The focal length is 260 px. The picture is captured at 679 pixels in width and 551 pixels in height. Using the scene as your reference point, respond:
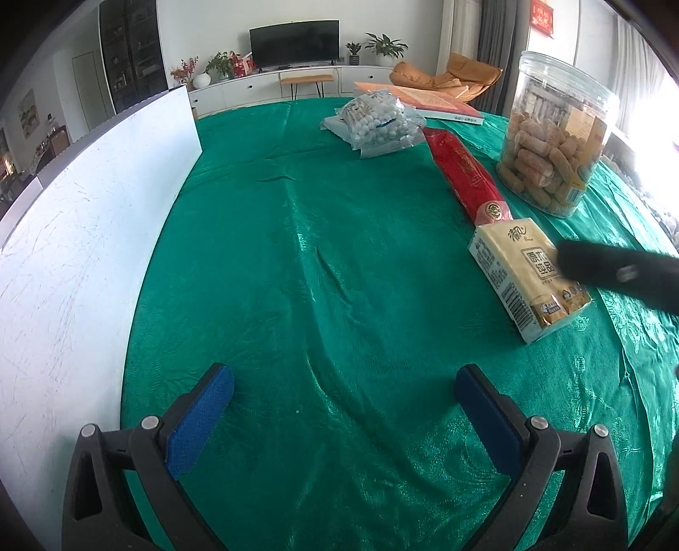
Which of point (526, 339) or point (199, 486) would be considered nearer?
point (199, 486)

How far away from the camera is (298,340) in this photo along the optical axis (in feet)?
0.422

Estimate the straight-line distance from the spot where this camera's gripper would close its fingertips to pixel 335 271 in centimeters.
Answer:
5.1

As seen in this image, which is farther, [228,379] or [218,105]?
[218,105]

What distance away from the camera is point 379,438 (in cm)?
10.0

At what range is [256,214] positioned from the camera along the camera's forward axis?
186 millimetres

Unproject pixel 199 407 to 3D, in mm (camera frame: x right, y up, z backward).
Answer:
(-52, -43, -78)

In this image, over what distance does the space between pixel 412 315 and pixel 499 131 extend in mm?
432

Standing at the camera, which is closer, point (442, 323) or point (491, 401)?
point (491, 401)

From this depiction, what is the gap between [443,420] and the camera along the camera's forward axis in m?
0.104

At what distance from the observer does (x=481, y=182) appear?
17.2cm

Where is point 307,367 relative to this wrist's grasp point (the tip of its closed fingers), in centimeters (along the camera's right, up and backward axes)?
(-1.7, -0.3, 1.0)

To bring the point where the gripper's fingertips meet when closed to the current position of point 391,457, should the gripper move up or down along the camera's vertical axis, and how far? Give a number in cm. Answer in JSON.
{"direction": "down", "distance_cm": 3.8}

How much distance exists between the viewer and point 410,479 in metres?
0.088

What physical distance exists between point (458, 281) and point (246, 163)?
23.0 cm

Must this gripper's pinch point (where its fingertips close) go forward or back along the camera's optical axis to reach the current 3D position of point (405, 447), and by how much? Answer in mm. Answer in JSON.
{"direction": "back", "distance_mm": 33}

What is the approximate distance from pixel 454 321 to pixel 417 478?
84 millimetres

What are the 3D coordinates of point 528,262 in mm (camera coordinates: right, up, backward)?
(107, 15, -123)

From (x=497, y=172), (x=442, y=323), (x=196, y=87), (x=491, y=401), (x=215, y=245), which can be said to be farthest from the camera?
(x=196, y=87)

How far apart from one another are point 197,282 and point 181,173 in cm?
15.6

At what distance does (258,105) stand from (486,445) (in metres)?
0.551

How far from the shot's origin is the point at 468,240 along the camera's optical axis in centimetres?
16.9

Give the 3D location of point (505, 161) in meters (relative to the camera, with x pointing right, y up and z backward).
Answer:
(0.171, 0.136, -0.213)

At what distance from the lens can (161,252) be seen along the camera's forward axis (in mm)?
168

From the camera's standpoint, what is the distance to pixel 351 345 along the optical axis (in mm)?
127

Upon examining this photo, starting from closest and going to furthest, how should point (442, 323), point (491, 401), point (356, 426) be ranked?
point (491, 401) → point (356, 426) → point (442, 323)

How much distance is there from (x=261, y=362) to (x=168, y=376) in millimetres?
57
